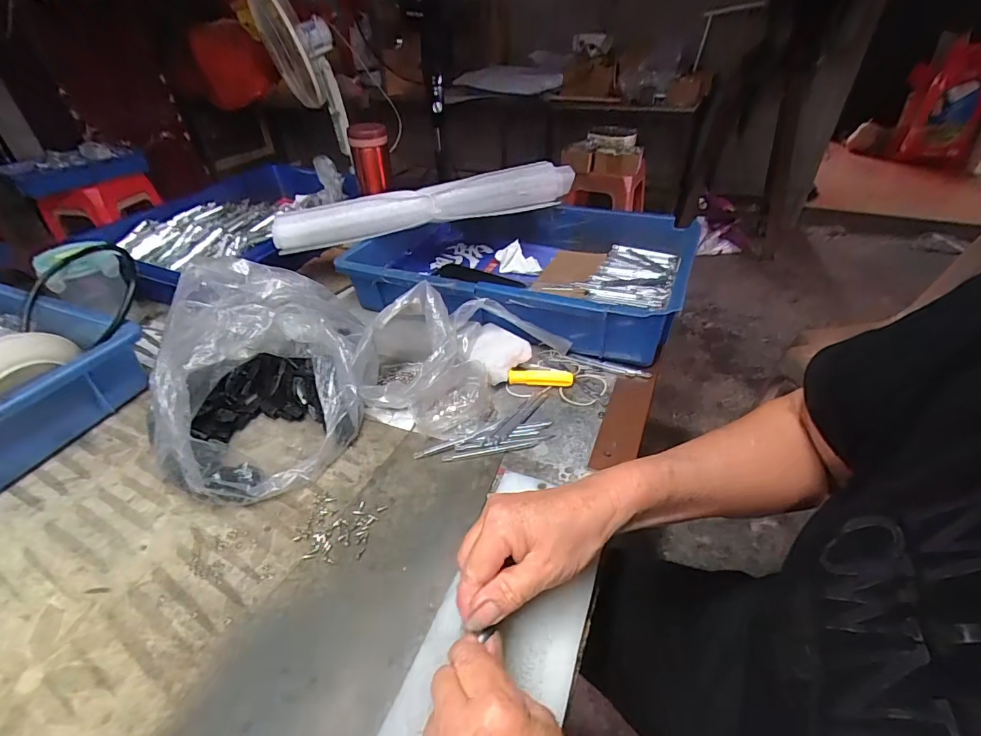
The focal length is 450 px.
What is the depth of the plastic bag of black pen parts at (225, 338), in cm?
43.4
